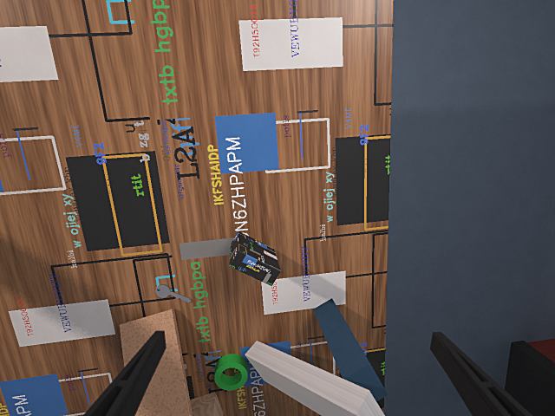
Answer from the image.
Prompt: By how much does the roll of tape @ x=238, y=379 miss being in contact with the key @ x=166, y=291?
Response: 0.106 metres.

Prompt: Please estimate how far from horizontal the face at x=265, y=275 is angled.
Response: 0 degrees.

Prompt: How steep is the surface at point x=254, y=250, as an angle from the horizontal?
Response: 90 degrees.

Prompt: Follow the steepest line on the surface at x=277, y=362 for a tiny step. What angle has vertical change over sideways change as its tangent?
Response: 90 degrees.

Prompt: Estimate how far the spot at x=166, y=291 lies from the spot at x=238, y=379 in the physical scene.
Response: 0.178 metres.

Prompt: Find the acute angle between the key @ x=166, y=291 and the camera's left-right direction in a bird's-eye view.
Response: 18 degrees.

